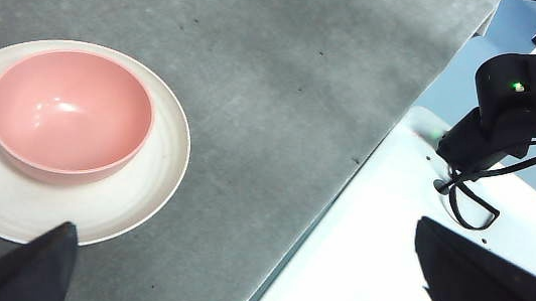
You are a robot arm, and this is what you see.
Which way should the wrist camera pan, left or right, to push the white plate @ (9, 204) out of the image soonest?
A) right
B) left
Answer:
A) right
To reach the bowl @ (70, 114) from the image centre, should the gripper move away from or towards the image's left edge?
A) away from
B) towards
Answer:
B) towards
